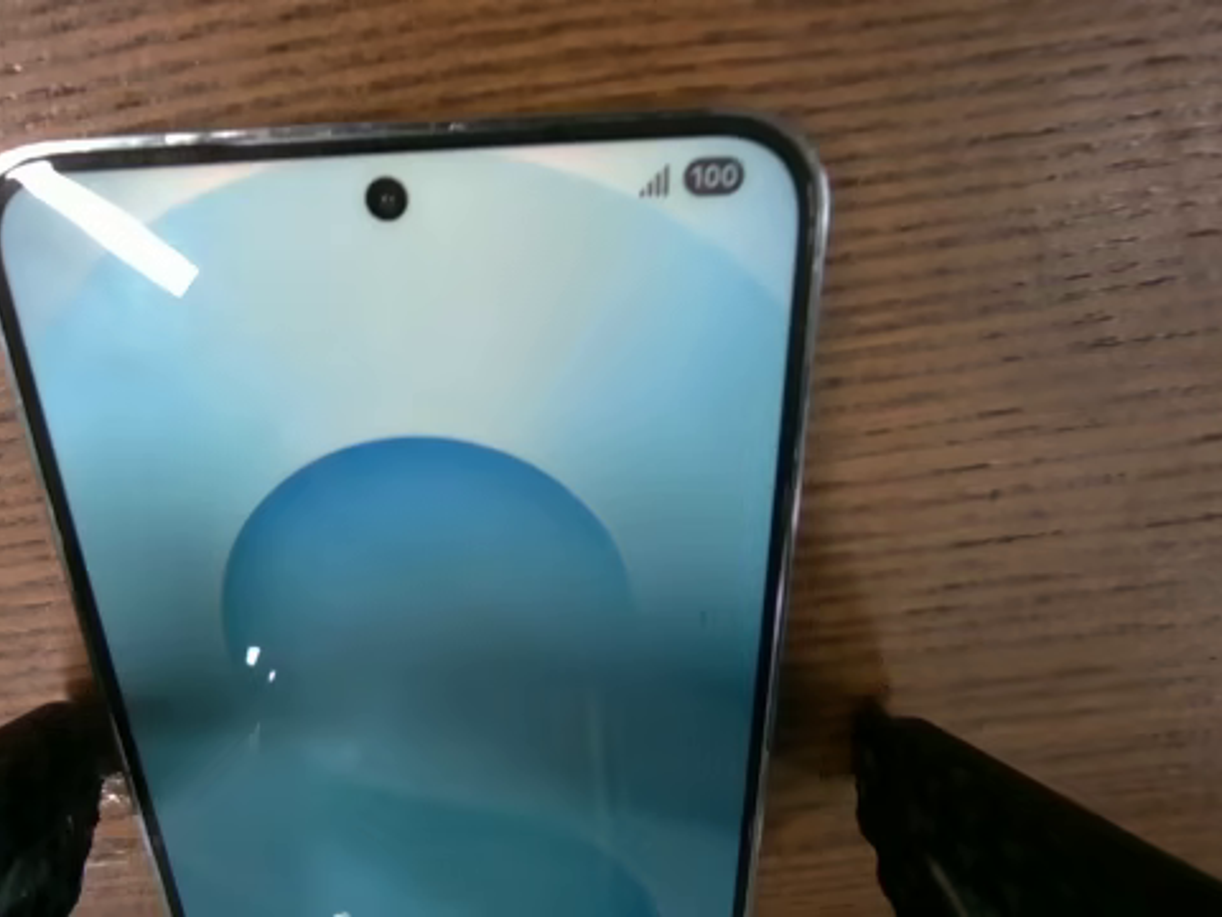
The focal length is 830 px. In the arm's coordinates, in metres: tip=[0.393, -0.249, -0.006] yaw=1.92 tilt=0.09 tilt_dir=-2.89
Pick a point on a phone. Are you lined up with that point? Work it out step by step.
Phone: pixel (411, 352)
Spot straight below the gripper: (486, 753)
Offset right in the image ≈ -0.007 m
Offset up in the image ≈ 0.047 m
Image right, in the arm's axes = (cos(yaw), sin(yaw)) = (cos(1.92), sin(1.92)) = (-0.342, 0.940)
Image up, in the arm's axes = (-sin(yaw), cos(yaw)) = (-0.940, -0.342)
Move = offset right × image right + offset up × image up = -0.007 × (-0.342, 0.940) + 0.047 × (-0.940, -0.342) = (-0.042, -0.023) m
Target = tip + move = (0.393, -0.249) + (-0.042, -0.023) = (0.351, -0.272) m
Length of the move = √((-0.042)² + (-0.023)²) = 0.048 m
Lined up (within 0.02 m)? 0.048 ≥ 0.02, so no
